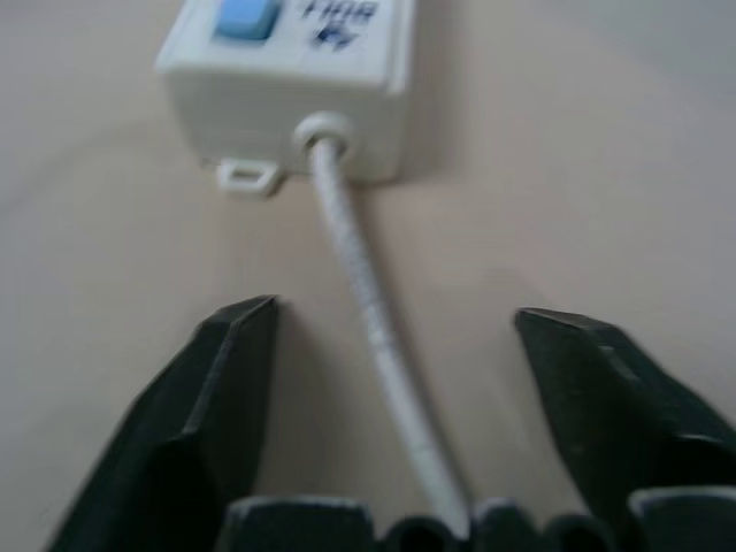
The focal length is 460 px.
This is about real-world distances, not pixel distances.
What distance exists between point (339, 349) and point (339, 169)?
2.09 inches

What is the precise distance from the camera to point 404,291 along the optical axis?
0.12 meters

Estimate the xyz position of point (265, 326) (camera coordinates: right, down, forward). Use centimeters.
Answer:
(-1.9, 1.0, 9.0)

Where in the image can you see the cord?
(366, 301)

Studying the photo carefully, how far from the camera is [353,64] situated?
0.378 feet

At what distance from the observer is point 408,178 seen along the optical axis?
0.14 meters

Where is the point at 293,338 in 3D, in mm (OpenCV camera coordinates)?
(-17, 16, 114)

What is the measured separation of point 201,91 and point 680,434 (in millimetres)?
121

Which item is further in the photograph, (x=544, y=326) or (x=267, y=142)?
(x=267, y=142)

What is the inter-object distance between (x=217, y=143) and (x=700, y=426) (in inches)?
4.93

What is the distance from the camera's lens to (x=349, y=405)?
4.19 inches

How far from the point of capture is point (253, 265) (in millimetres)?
127

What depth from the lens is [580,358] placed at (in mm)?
77

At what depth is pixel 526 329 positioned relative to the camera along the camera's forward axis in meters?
0.10

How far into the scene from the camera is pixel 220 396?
0.07 m

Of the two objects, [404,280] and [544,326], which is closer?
[544,326]

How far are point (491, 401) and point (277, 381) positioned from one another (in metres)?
0.05
